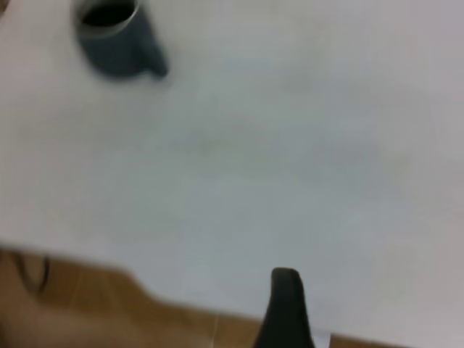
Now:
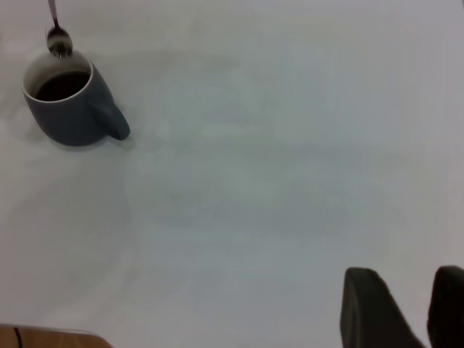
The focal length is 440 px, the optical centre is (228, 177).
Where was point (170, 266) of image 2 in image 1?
[196, 209]
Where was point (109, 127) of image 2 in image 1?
[148, 63]
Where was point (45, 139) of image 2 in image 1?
[85, 69]
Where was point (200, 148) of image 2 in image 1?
[236, 95]
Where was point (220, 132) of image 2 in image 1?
[259, 81]
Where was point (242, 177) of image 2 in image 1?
[275, 131]
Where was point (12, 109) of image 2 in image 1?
[55, 33]
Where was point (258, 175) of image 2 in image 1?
[291, 130]
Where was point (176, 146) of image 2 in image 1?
[213, 91]
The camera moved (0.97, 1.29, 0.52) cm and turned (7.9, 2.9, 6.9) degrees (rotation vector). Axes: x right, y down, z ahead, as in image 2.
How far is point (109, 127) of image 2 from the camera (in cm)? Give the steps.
Same point in image 1: (148, 63)
Lens distortion: small
Corrected for the turn = (148, 63) rotated by (-7.9, -2.9, -6.9) degrees = (118, 136)
Disparity in x = 118 - 109 = 9 px, too small to triangulate
Depth by eye ≈ 54.2 cm
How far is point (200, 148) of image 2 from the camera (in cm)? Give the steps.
Same point in image 1: (236, 95)
Lens distortion: small
Corrected for the turn = (236, 95) rotated by (-7.9, -2.9, -6.9) degrees = (208, 157)
Disparity in y = 157 - 148 = 9 px, too small to triangulate
Depth by eye ≈ 56.5 cm
